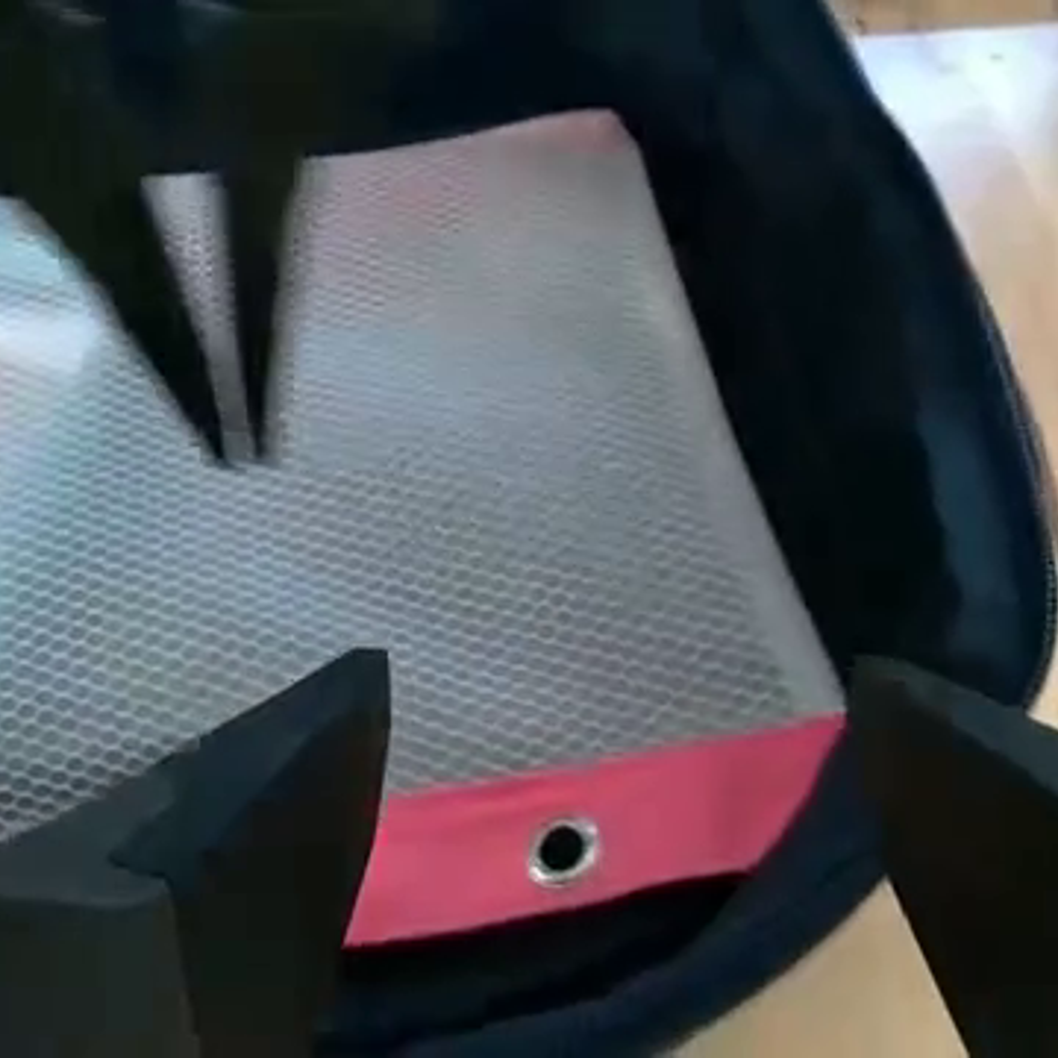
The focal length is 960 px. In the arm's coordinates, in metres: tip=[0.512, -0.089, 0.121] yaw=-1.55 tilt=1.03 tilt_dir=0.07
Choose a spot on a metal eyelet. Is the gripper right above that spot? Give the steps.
Metal eyelet: pixel (559, 853)
Going straight down, the gripper lands at: (634, 929)
Offset right in the picture ≈ -0.014 m
Offset up in the picture ≈ 0.012 m
Picture right, in the arm's axes = (cos(yaw), sin(yaw)) = (cos(-1.55), sin(-1.55)) = (0.021, -1.000)
Picture up, in the arm's axes = (-sin(yaw), cos(yaw)) = (1.000, 0.021)
Move = offset right · picture right + offset up · picture up = -0.014 · (0.021, -1.000) + 0.012 · (1.000, 0.021) = (0.012, 0.014) m
New position = tip + move = (0.512, -0.089) + (0.012, 0.014) = (0.524, -0.075) m
Distance to move = √(0.012² + 0.014²) = 0.018 m
Lined up (within 0.02 m)? 0.018 < 0.02, so yes
